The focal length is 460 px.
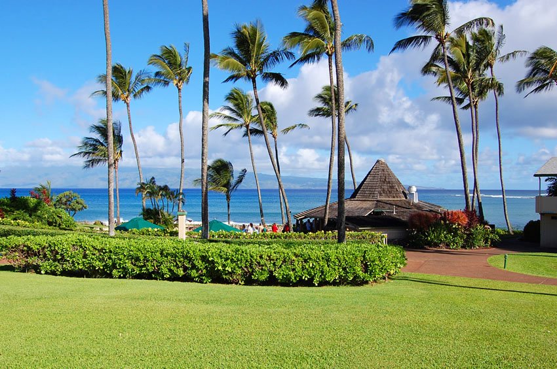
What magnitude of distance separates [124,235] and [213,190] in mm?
20795

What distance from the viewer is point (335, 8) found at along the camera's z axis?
13914mm

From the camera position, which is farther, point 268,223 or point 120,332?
point 268,223

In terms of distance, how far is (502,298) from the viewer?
903 centimetres

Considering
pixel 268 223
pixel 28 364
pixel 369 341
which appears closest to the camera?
pixel 28 364

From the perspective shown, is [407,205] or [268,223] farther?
[268,223]

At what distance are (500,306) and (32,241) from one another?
35.4ft

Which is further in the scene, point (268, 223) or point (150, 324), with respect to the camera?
point (268, 223)

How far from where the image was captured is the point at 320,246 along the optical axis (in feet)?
38.2

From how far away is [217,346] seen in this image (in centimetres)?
555

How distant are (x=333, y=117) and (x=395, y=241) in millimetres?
7258

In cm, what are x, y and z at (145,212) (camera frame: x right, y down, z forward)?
(-865, 182, 2972)

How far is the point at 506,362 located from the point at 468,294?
4.36 meters

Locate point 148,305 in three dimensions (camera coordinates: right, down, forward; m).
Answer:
(-2.12, 1.98, 7.43)

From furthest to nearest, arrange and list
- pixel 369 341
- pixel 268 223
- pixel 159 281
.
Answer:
pixel 268 223 → pixel 159 281 → pixel 369 341

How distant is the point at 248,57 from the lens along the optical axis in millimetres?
22266

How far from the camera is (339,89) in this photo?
1394 centimetres

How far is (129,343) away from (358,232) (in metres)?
15.0

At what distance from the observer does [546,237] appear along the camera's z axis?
23516 mm

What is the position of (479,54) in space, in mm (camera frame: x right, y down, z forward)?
(11313, -7327, 25672)

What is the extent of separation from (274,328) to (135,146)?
1120 inches

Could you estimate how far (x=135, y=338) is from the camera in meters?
5.77

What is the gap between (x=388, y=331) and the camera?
246 inches
